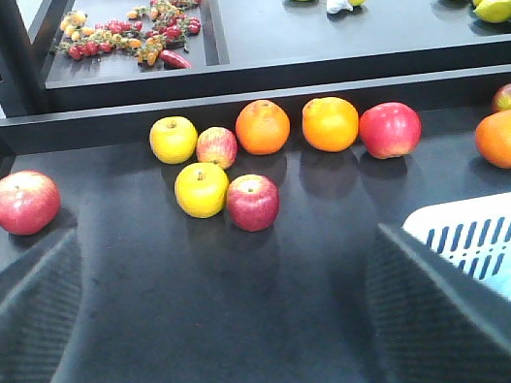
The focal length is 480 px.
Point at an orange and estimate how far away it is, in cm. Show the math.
Location: (262, 124)
Edge pixels: (262, 100), (262, 154)
Span in the image = 154 - 100 = 54 px
Actual span ≈ 8.9 cm
Distance from the camera = focal length * actual span / span in the image = 480 * 8.9 / 54 = 79.1 cm
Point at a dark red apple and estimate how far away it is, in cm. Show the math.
Location: (25, 198)
Edge pixels: (5, 176), (44, 225)
Span in the image = sqrt((44 - 5)^2 + (225 - 176)^2) = 63 px
Actual span ≈ 8.8 cm
Distance from the camera = focal length * actual span / span in the image = 480 * 8.8 / 63 = 67.0 cm
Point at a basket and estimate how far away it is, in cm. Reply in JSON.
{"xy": [488, 236], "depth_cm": 54.4}
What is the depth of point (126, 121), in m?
0.828
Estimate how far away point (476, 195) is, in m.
0.714
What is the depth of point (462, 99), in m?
0.872
